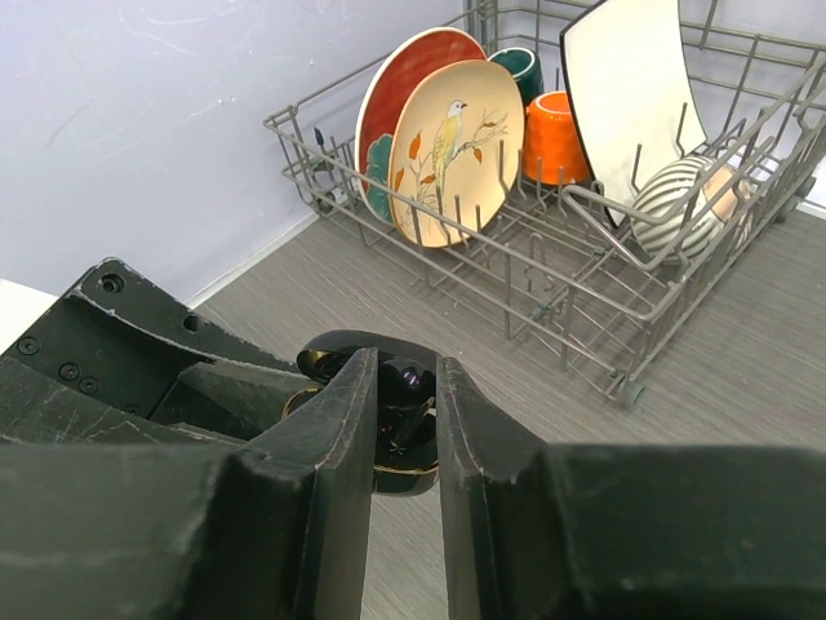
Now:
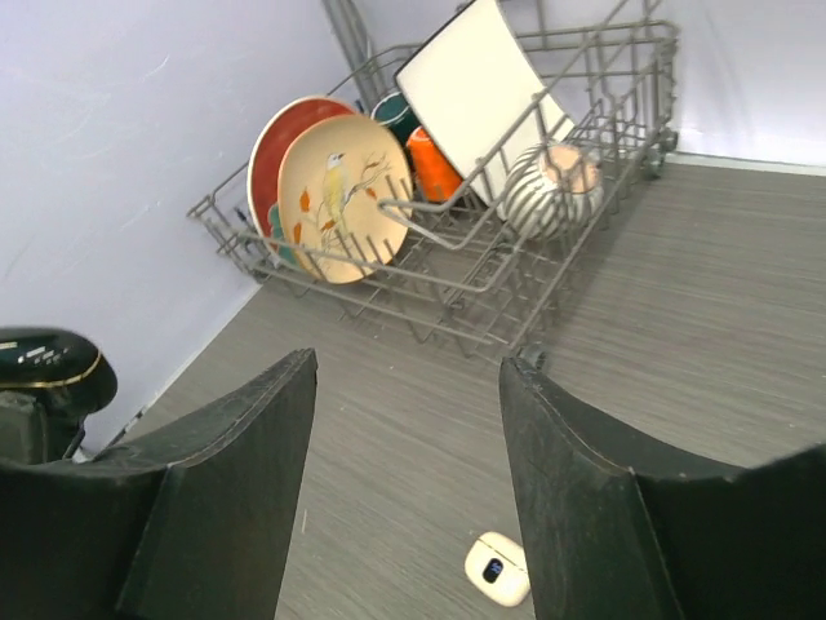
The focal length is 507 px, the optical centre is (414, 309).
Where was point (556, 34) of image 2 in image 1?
[720, 32]
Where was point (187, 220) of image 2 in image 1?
[261, 127]
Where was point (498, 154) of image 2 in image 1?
[635, 154]
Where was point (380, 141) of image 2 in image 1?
[505, 100]
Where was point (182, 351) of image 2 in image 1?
[215, 268]
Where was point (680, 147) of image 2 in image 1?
[810, 196]
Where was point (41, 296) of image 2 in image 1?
[85, 172]
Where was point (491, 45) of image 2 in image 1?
[657, 26]
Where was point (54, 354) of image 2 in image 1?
moved
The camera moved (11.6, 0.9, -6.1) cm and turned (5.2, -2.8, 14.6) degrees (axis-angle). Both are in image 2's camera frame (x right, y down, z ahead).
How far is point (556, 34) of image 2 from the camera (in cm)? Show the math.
Same point in image 1: (720, 32)
Lens distortion: small
Corrected for the turn = (720, 32) rotated by (-5.2, 2.8, -14.6) degrees = (665, 14)
Parallax in x = 665 - 556 = 109 px
Pixels from centre = 665 - 414 = 251 px
Depth = (focal length * move right - pixels from centre * move ahead) / parallax = (507 * 11.6 - 251 * (-6.1)) / 109 = (5881.2 - (-1531.1)) / 109 = 7412.3 / 109 = 68.0 cm
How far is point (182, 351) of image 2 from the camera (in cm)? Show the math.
Same point in image 1: (215, 268)
Lens distortion: small
Corrected for the turn = (215, 268) rotated by (-5.2, 2.8, -14.6) degrees = (245, 361)
Parallax in x = 245 - 182 = 63 px
Pixels from centre = 245 - 414 = -169 px
Depth = (focal length * move right - pixels from centre * move ahead) / parallax = (507 * 11.6 - (-169) * (-6.1)) / 63 = (5881.2 - 1030.9) / 63 = 4850.3 / 63 = 77.0 cm
